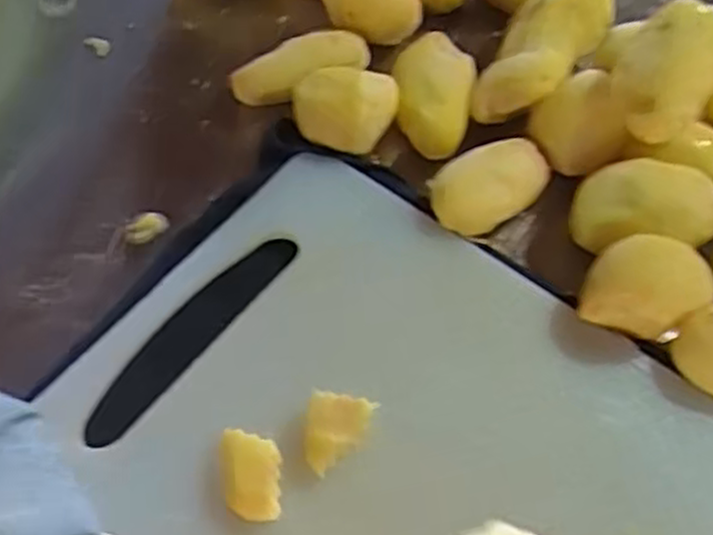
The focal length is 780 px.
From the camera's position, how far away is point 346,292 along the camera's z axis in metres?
0.423

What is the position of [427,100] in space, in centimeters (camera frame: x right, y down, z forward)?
(4.3, -10.1, 47.4)

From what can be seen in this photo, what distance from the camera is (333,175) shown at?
1.503ft

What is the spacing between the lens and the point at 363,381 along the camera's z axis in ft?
1.311

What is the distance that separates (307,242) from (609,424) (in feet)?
0.609

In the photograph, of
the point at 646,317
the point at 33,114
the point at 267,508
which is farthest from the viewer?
the point at 33,114

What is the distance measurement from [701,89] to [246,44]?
0.296m

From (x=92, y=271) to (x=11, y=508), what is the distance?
225 millimetres

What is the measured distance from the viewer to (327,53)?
49.6cm

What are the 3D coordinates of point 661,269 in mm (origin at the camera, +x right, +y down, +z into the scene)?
(149, 1, 388)

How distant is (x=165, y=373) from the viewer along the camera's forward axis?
0.397 m

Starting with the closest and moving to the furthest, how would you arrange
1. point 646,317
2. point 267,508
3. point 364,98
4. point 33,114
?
point 267,508 → point 646,317 → point 364,98 → point 33,114

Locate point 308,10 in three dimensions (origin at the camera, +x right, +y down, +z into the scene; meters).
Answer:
(-0.034, -0.182, 0.554)

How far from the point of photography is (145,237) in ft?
1.504

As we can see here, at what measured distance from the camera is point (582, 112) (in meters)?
0.448

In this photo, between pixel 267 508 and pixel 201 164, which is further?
pixel 201 164

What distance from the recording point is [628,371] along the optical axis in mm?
406

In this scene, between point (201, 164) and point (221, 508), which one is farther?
point (201, 164)

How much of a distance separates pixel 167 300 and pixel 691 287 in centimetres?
27.1

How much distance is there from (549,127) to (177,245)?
0.742 feet

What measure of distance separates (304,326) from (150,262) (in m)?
0.102

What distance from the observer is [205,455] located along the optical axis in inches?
14.48

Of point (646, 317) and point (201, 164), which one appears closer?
point (646, 317)
